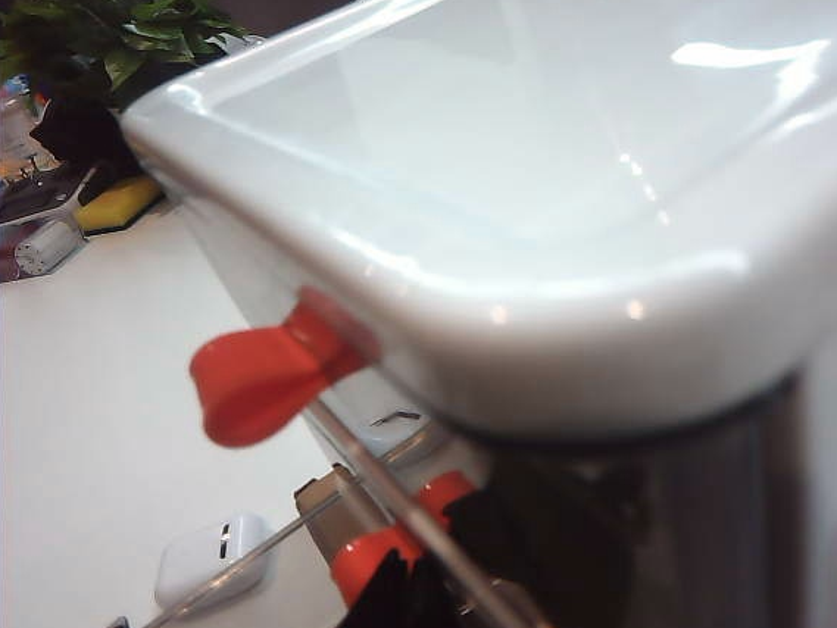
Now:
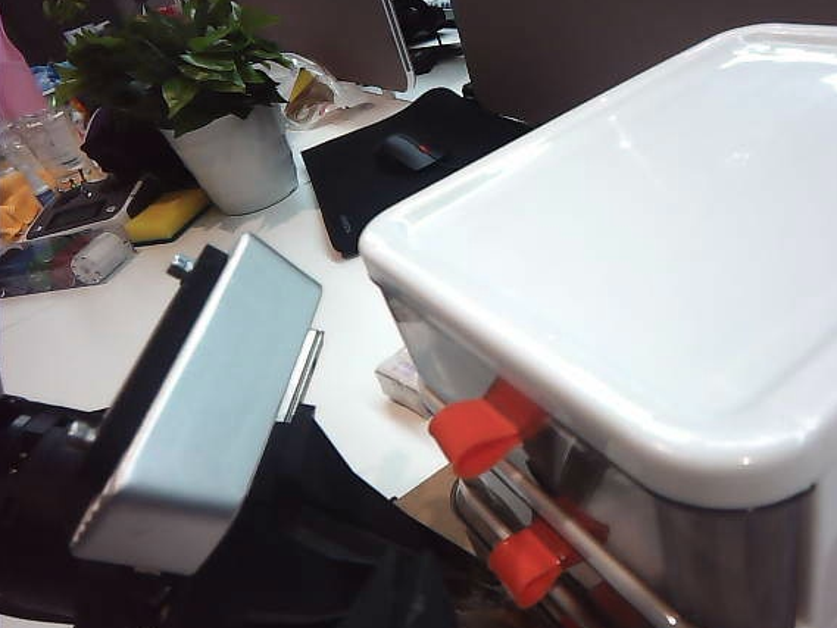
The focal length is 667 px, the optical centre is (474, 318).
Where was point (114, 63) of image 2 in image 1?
[54, 37]
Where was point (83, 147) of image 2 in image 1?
[33, 135]
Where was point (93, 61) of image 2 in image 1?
[31, 33]
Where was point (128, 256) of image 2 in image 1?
[79, 245]
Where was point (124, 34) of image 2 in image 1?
[64, 5]
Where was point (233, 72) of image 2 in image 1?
[179, 41]
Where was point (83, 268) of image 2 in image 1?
[27, 258]
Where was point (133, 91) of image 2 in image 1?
[75, 66]
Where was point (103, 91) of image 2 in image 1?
[44, 67]
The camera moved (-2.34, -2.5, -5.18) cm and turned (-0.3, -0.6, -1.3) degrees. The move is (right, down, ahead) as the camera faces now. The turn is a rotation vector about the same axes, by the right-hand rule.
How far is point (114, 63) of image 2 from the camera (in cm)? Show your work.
Match in image 1: (54, 37)
Lens distortion: small
Corrected for the turn = (54, 37) rotated by (0.3, 0.6, 1.3) degrees = (69, 25)
Disparity in x = 69 - 114 = -45 px
Pixels from centre = 69 - 474 = -405 px
Depth = (focal length * move right - pixels from centre * move ahead) / disparity = (667 * (-2.34) - (-405) * (-5.18)) / (-45) = (-1560.78 - 2097.9) / (-45) = -3658.68 / (-45) = 81.3 cm
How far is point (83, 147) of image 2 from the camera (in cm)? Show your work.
Match in image 1: (33, 135)
Lens distortion: small
Corrected for the turn = (33, 135) rotated by (0.3, 0.6, 1.3) degrees = (47, 123)
Disparity in x = 47 - 83 = -36 px
Pixels from centre = 47 - 474 = -427 px
Depth = (focal length * move right - pixels from centre * move ahead) / disparity = (667 * (-2.34) - (-427) * (-5.18)) / (-36) = (-1560.78 - 2211.86) / (-36) = -3772.64 / (-36) = 104.8 cm
